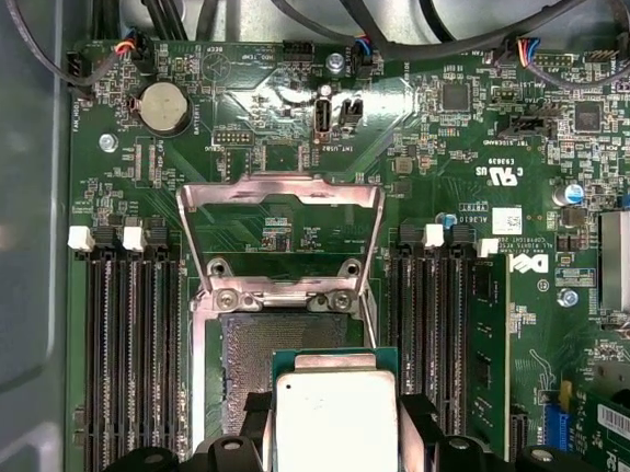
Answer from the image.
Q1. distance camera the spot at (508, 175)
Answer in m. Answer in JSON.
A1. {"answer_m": 0.186}

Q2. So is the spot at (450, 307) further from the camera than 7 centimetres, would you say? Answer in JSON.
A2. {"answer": true}

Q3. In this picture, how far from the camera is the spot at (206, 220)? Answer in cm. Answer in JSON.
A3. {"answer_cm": 18.1}

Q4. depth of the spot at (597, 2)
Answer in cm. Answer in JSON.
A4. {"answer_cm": 19.6}

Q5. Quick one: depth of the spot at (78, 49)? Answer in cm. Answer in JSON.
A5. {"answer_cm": 18.0}

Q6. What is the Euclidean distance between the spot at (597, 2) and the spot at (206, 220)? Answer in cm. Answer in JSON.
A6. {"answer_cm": 20.0}

